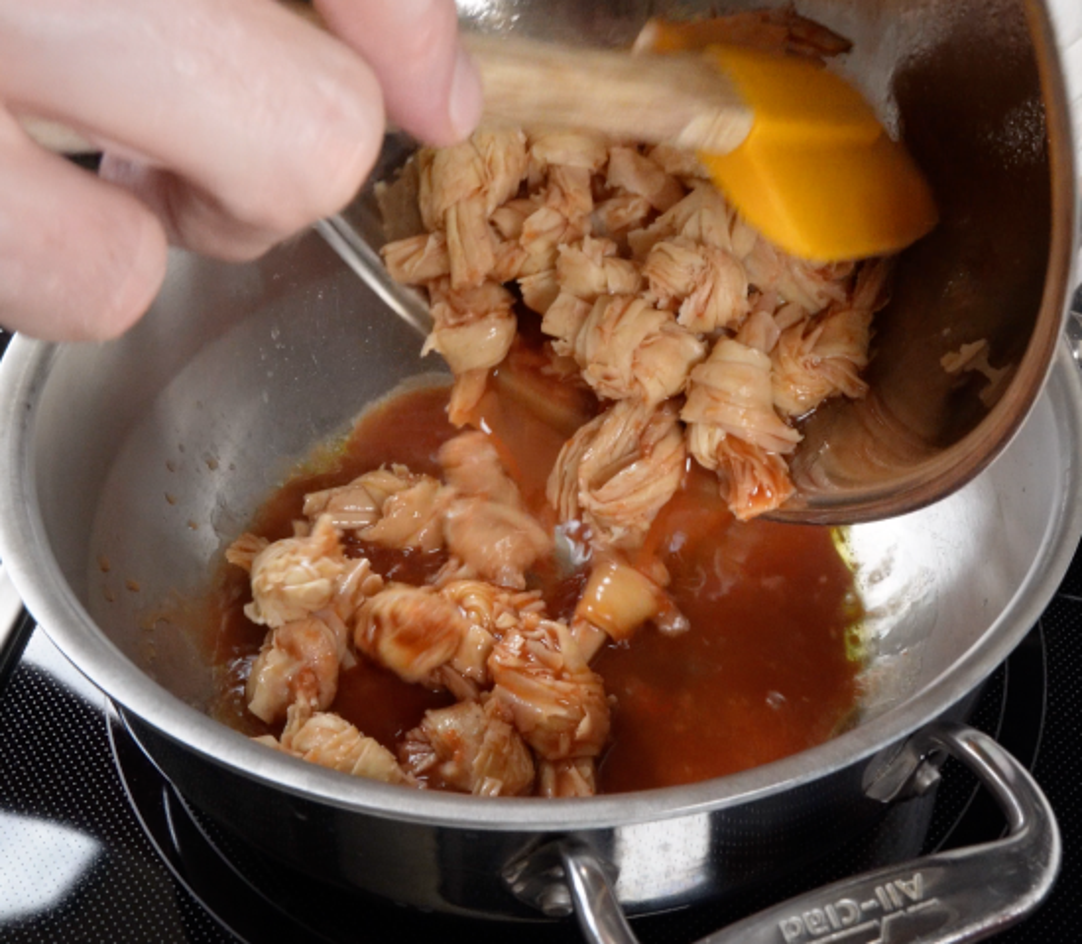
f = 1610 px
Input: What is the distance between the camera and the wooden spoon handle near (577,93)? Use metres. Round it.
Output: 0.28 meters or so.
Input: what depth is the orange silicone spatula near (728,124) at
Use metres. Round it.
Output: I'd estimate 0.31 meters.
